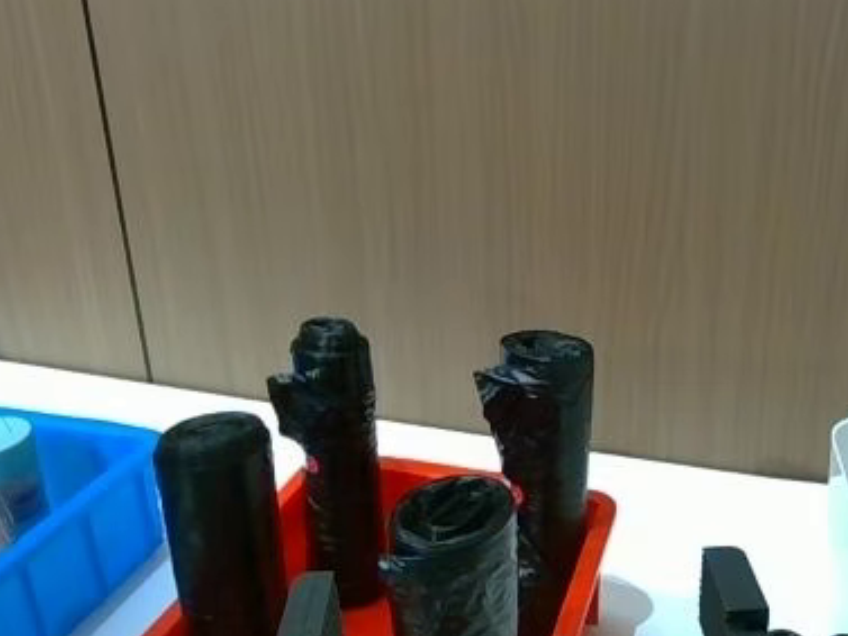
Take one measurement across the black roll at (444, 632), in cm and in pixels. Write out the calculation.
Physical size ≈ 4.2 cm
Edges: (394, 632), (516, 632)
Apparent size = 516 - 394 = 122 px
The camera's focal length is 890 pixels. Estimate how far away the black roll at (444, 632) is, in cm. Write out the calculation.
Distance from the camera = focal length * physical size / apparent size = 890 * 4.2 / 122 = 30.6 cm
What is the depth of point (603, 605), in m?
0.50
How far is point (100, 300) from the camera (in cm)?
75.4
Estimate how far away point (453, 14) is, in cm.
57.4
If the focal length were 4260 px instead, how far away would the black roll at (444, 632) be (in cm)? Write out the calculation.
Distance from the camera = focal length * physical size / apparent size = 4260 * 4.2 / 122 = 146.7 cm
